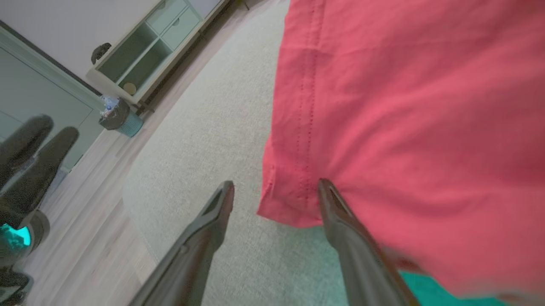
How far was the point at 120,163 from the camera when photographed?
1604mm

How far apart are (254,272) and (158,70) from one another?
6.936ft

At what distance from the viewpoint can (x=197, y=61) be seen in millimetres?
1893

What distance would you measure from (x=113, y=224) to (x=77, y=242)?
424mm

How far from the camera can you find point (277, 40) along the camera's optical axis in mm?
260

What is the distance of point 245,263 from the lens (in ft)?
0.461

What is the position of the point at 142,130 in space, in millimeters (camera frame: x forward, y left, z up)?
(1709, 1070, 324)

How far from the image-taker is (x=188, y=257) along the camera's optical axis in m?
0.067

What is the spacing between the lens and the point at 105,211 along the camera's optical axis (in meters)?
1.334

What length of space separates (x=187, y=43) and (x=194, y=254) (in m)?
2.261

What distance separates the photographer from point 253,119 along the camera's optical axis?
0.200m

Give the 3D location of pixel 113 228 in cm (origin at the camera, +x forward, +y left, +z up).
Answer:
(116.9, 90.3, -33.4)

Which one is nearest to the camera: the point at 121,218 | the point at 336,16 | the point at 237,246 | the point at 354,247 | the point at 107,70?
the point at 354,247

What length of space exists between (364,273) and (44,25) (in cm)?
242.6

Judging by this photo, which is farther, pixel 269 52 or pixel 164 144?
pixel 164 144

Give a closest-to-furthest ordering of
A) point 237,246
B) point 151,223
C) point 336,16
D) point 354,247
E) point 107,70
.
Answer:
point 354,247 < point 336,16 < point 237,246 < point 151,223 < point 107,70

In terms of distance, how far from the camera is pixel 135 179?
338 millimetres

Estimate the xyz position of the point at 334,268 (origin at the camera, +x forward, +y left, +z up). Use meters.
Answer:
(0.105, -0.031, -0.049)

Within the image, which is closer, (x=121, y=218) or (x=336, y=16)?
(x=336, y=16)

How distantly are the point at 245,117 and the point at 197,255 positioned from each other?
162 mm

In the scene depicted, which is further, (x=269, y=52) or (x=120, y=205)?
(x=120, y=205)

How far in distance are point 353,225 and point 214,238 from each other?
0.053 meters

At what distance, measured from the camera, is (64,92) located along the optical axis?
203.3cm
